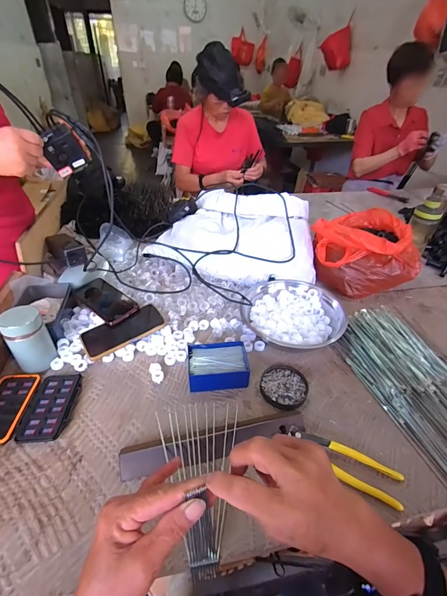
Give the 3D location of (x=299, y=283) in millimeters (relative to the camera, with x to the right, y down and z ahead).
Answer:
(173, -32, 677)

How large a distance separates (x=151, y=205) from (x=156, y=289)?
43.9 centimetres

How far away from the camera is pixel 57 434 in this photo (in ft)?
1.541

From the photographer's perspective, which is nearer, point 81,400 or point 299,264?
point 81,400

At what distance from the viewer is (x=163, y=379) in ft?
1.845

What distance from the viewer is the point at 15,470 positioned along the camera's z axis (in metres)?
0.432

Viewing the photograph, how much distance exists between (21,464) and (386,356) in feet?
2.159

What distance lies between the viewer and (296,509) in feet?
0.695

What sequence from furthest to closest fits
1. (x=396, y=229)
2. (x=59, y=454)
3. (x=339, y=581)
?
1. (x=396, y=229)
2. (x=59, y=454)
3. (x=339, y=581)

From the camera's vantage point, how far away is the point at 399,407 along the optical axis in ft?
1.726

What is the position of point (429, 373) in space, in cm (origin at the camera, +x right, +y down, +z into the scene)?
(38.1, 14.0, 55.1)

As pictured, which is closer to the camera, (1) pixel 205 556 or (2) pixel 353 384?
(1) pixel 205 556

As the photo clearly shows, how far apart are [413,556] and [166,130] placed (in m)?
2.792

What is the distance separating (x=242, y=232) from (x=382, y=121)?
1.475 m

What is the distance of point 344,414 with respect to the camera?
52.1 cm

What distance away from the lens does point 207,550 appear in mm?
359

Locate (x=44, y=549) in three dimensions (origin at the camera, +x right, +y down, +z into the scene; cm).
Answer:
(-21.7, 30.5, 36.1)

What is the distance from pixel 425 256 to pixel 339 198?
1.930 feet

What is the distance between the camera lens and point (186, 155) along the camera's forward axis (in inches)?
59.60

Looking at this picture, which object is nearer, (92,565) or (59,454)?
(92,565)

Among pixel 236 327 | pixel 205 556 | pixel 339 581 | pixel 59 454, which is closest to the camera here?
pixel 339 581

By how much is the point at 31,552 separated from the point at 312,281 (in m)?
0.703

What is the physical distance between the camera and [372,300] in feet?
2.615
